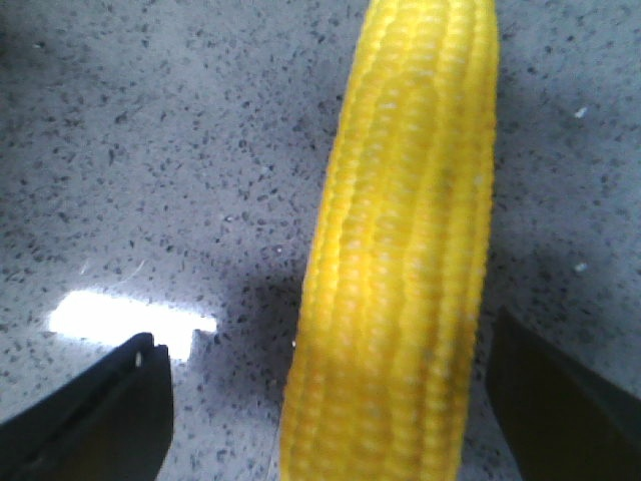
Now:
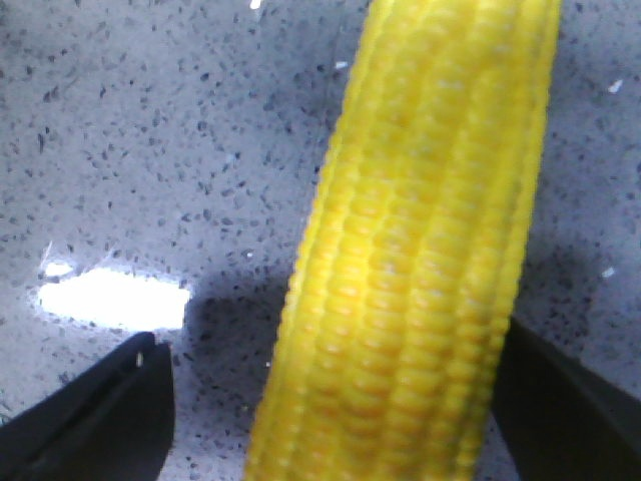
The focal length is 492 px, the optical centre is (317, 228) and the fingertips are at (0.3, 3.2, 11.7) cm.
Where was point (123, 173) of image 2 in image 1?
[177, 182]
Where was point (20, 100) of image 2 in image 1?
[96, 122]
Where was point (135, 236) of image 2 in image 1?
[186, 234]
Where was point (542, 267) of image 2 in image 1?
[524, 261]
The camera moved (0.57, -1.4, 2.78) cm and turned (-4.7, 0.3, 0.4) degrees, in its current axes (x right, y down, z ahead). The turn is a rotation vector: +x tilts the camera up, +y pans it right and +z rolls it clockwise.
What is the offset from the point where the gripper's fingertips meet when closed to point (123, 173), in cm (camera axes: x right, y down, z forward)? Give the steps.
In image 1: (177, 182)
Lens distortion: small
Corrected for the turn = (177, 182) rotated by (4.7, -0.3, -0.4) degrees = (172, 142)
Parallax in x = 172 - 123 = 49 px
Pixels from centre = 172 - 317 = -145 px
Depth = (focal length * move right - pixels from centre * move ahead) / parallax = (492 * 0.57 - (-145) * 2.78) / 49 = (280.44 - (-403.1)) / 49 = 683.54 / 49 = 13.9 cm
Right of the camera = (x - centre x) * depth / focal length = (123 - 317) * 13.9 / 492 = -5.5 cm
Down from the camera = (y - centre y) * depth / focal length = (173 - 228) * 13.9 / 492 = -1.6 cm
From the fingertips = (right, down, depth) - fingertips = (-5.5, -1.6, 13.9) - (0.3, 3.2, 11.7) = (-5.8, -4.8, 2.2) cm
Between the fingers? no
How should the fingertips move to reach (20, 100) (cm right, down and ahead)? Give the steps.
In image 1: (96, 122)
Lens distortion: small
Corrected for the turn = (96, 122) rotated by (4.7, -0.3, -0.4) degrees = (87, 80)
Parallax in x = 87 - 20 = 67 px
Pixels from centre = 87 - 317 = -230 px
Depth = (focal length * move right - pixels from centre * move ahead) / parallax = (492 * 0.57 - (-230) * 2.78) / 67 = (280.44 - (-639.4)) / 67 = 919.84 / 67 = 13.7 cm
Right of the camera = (x - centre x) * depth / focal length = (20 - 317) * 13.7 / 492 = -8.3 cm
Down from the camera = (y - centre y) * depth / focal length = (100 - 228) * 13.7 / 492 = -3.6 cm
From the fingertips = (right, down, depth) - fingertips = (-8.3, -3.6, 13.7) - (0.3, 3.2, 11.7) = (-8.6, -6.8, 2.0) cm
Between the fingers? no
